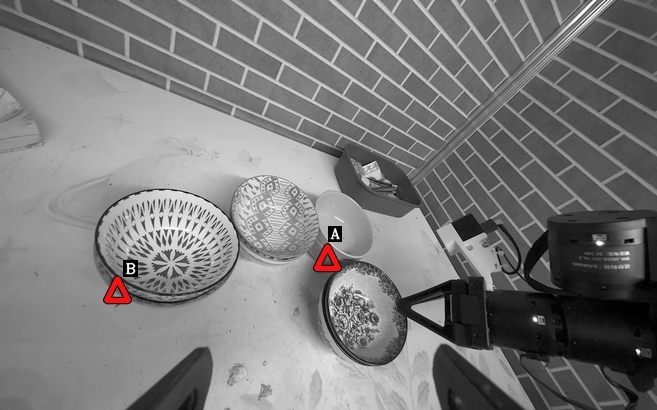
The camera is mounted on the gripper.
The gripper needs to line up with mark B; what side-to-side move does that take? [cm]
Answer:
Left by 16.2 cm.
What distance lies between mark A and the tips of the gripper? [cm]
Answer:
25.0 cm.
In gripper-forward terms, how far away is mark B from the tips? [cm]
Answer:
7.7 cm.
